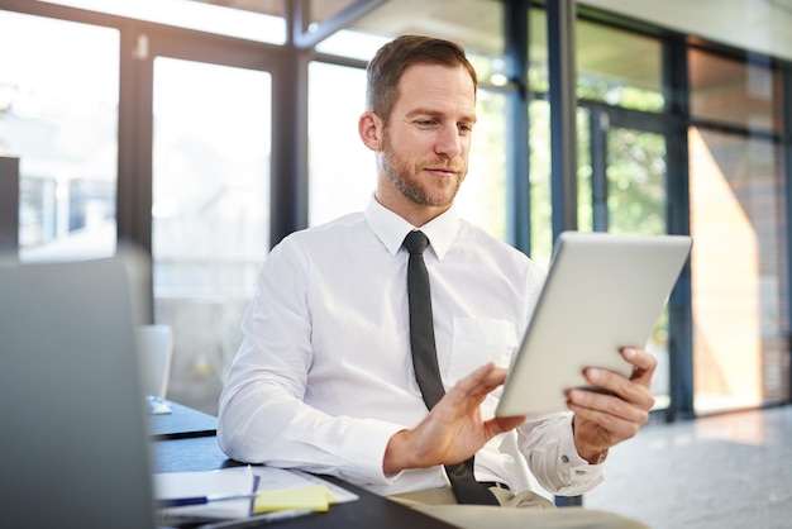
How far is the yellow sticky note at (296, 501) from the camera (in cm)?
84.5
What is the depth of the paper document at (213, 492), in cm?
88.6
